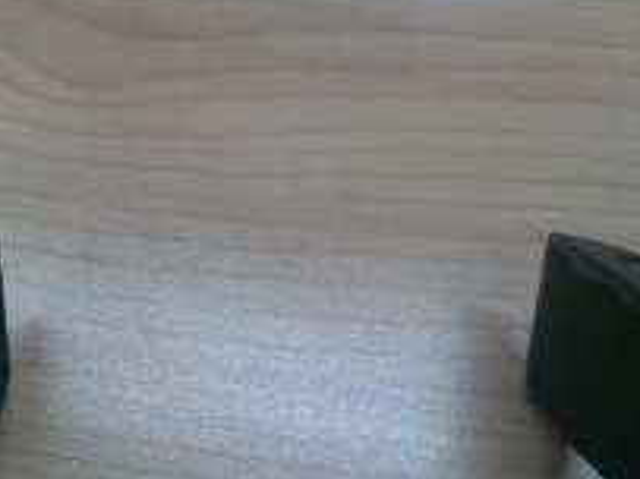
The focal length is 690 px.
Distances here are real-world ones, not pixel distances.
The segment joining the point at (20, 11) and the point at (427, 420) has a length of 10.9 cm.
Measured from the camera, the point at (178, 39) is 13.2 cm away.
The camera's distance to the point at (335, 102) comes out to 12.9 cm.
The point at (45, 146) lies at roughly 11.6 cm from the camera.
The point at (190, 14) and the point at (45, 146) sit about 4.1 cm from each other.
